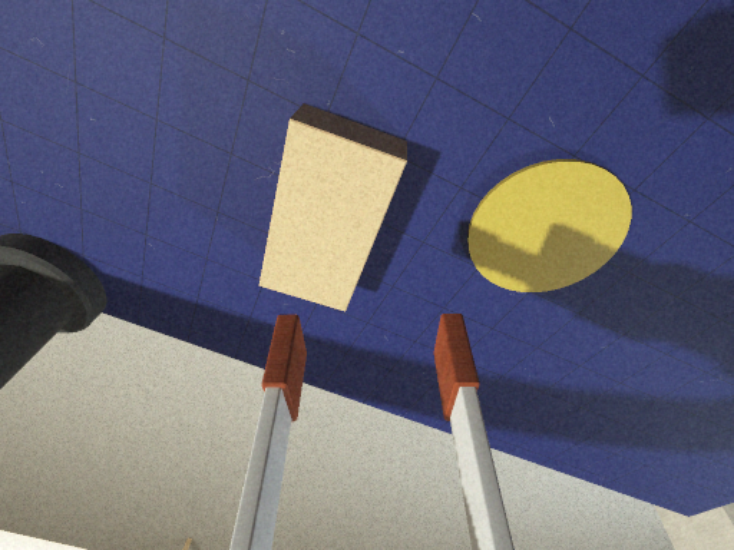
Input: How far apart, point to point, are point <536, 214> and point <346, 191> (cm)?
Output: 12
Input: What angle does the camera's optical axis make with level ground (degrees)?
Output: 52
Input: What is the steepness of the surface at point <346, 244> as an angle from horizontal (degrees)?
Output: 0
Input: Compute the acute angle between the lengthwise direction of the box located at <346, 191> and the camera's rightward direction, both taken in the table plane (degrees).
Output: 72
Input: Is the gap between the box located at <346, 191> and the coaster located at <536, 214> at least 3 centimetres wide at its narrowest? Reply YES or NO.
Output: YES
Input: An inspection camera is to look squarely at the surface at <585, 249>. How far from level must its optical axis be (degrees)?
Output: 90
